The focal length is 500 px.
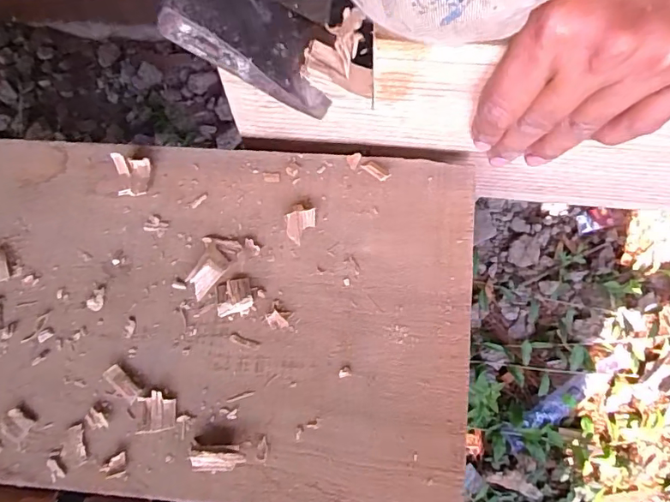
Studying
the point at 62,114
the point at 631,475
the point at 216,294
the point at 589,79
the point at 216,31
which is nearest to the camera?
the point at 589,79

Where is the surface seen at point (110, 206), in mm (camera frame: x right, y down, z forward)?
(-133, -27, 296)

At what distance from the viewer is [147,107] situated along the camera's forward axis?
1.498 metres

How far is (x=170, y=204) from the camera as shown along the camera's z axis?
0.296m

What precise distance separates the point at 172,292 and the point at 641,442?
135.2cm

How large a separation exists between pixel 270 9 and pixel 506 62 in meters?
0.121

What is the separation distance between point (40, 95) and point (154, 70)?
350mm

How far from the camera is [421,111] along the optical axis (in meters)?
0.276

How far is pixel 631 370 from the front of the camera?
4.078 ft

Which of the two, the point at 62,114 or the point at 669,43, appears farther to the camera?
the point at 62,114

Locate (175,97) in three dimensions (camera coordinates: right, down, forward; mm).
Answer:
(-484, -466, 1517)

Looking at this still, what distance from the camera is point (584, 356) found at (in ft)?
4.111

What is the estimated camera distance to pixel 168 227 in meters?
0.289

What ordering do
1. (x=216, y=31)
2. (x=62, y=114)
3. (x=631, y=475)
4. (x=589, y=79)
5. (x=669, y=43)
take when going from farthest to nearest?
(x=62, y=114), (x=631, y=475), (x=216, y=31), (x=589, y=79), (x=669, y=43)

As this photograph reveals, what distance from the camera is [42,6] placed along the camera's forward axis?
5.203 feet

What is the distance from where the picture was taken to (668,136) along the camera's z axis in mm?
269

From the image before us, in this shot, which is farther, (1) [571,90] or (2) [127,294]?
(2) [127,294]

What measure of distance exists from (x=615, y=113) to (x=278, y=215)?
0.582ft

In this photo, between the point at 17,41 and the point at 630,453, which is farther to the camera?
the point at 17,41

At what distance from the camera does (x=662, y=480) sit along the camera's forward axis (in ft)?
4.044

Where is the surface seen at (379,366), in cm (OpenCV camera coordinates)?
(2.3, 5.8, 25.3)

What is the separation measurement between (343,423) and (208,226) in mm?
132

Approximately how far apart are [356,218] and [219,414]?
12.7 centimetres
